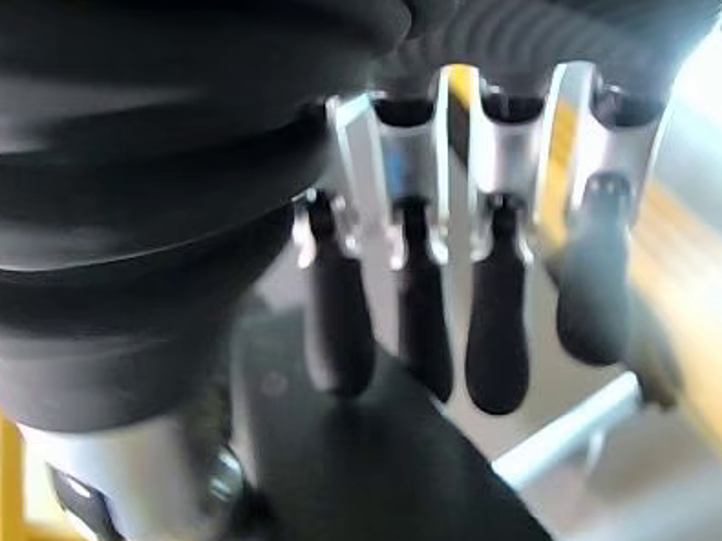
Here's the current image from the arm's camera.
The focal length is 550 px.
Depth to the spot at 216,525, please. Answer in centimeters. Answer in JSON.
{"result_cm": 9.7}

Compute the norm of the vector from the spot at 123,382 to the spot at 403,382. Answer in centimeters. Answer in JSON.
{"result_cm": 6.2}

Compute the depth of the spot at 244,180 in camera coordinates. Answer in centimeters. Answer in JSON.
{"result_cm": 6.3}

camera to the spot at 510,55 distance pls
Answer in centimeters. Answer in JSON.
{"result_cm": 8.8}

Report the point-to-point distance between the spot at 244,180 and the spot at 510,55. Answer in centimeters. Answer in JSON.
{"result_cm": 5.1}

